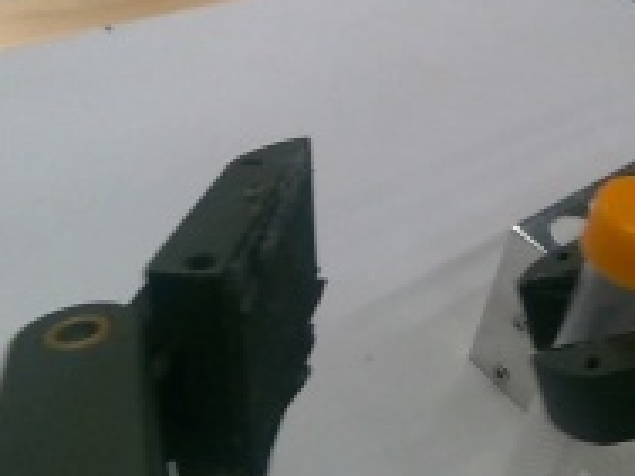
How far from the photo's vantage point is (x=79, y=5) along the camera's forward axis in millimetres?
524

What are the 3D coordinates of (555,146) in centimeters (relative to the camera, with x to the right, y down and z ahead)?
(14.0, -5.3, 41.2)

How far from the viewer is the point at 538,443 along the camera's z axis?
156 millimetres

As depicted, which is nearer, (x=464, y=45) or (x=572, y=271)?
(x=572, y=271)

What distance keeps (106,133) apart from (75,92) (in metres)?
0.041

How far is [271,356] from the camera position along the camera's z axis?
8.5 centimetres

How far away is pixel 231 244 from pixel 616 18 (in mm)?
559

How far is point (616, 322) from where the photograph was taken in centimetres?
13.0

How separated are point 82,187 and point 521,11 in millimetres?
354

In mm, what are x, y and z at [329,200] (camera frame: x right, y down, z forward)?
(7, -19, 364)

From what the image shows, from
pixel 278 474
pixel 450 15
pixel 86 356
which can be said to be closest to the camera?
pixel 86 356

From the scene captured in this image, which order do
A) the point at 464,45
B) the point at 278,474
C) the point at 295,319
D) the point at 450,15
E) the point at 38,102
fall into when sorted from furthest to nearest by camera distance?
the point at 450,15
the point at 464,45
the point at 38,102
the point at 278,474
the point at 295,319

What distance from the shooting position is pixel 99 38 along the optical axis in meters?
0.456

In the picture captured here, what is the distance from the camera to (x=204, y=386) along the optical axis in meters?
0.079

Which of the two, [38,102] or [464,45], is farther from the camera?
[464,45]

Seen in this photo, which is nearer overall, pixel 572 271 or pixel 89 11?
pixel 572 271

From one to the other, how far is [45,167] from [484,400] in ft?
0.755

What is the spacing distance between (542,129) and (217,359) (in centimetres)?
38.5

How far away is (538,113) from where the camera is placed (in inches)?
17.29

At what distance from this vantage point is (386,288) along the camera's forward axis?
0.324 meters

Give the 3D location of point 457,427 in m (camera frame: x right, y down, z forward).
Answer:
(0.053, 0.071, 0.276)

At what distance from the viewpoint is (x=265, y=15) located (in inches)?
19.58

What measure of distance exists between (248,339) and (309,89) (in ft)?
1.220
